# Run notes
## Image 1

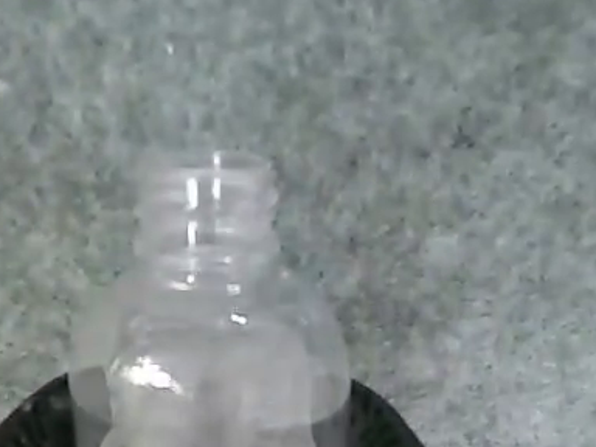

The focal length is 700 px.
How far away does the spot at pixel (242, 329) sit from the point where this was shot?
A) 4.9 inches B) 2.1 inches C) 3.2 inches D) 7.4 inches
A) 4.9 inches

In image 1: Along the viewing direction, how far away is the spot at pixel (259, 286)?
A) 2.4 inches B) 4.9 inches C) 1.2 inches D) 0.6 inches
B) 4.9 inches

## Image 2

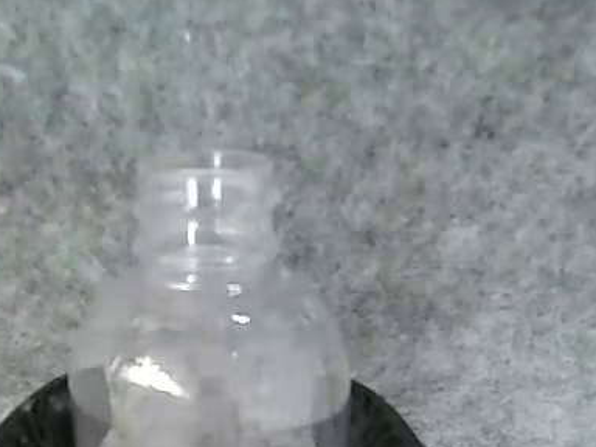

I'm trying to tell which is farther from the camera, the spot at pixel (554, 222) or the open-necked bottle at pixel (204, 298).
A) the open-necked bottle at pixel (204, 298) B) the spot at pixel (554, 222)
B) the spot at pixel (554, 222)

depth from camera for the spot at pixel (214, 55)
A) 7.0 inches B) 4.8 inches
B) 4.8 inches

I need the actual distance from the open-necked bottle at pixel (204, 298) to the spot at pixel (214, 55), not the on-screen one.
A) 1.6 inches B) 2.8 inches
A) 1.6 inches

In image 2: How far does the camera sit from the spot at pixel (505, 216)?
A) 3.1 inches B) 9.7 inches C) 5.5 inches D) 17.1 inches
C) 5.5 inches

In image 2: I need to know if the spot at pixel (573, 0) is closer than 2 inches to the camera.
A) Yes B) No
B) No

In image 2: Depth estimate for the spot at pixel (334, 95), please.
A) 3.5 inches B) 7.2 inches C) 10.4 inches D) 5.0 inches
D) 5.0 inches

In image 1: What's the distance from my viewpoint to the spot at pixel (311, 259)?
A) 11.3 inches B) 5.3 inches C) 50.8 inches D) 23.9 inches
B) 5.3 inches

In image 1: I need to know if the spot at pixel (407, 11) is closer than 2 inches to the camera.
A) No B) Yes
A) No

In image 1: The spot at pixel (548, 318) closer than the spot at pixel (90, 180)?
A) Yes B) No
B) No

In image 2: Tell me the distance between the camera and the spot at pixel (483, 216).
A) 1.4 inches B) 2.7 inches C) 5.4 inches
C) 5.4 inches

